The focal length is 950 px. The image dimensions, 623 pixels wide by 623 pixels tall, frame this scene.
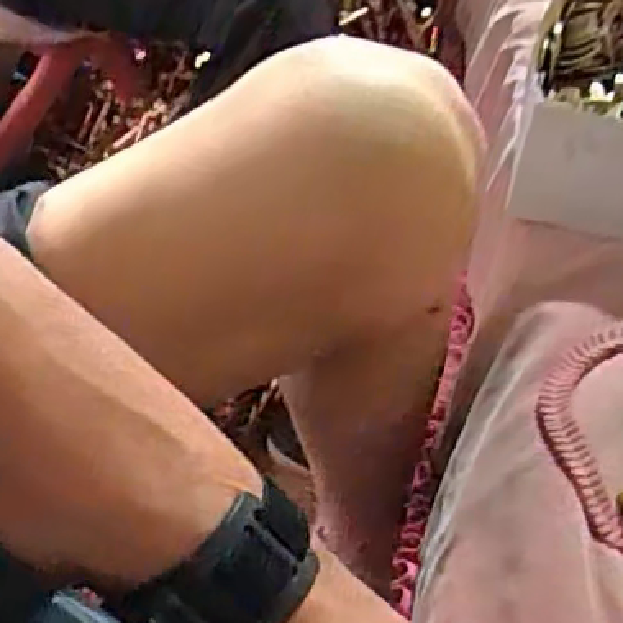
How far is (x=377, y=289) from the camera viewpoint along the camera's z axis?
1.335 feet

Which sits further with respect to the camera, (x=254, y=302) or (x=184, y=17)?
(x=184, y=17)

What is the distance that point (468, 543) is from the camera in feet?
1.406

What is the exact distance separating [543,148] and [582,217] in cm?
4.8

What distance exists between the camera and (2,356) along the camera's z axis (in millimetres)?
267

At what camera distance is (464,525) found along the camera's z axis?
0.437m

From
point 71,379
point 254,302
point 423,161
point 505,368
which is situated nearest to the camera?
point 71,379

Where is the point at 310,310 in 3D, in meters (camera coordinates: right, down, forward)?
(-0.001, 0.000, 0.415)

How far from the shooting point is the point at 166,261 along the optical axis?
0.412 m

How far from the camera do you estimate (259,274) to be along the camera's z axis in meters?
0.411

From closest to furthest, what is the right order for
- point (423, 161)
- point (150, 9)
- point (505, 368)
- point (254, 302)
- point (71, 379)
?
point (71, 379) → point (423, 161) → point (254, 302) → point (505, 368) → point (150, 9)

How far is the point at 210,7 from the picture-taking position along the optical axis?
991 millimetres

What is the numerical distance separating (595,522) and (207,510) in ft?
0.633

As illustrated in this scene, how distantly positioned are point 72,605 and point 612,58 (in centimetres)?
48.4

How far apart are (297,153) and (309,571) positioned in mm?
169

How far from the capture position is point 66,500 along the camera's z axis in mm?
277

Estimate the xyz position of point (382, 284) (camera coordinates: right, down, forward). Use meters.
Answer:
(0.030, -0.011, 0.405)

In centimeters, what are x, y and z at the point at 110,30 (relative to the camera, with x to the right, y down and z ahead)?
(-21.9, -30.2, 105.7)

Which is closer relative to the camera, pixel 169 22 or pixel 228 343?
pixel 228 343

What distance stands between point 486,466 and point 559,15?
28.7cm

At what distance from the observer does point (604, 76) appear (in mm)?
588

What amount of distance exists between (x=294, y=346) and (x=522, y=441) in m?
0.114

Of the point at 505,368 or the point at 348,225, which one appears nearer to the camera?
the point at 348,225
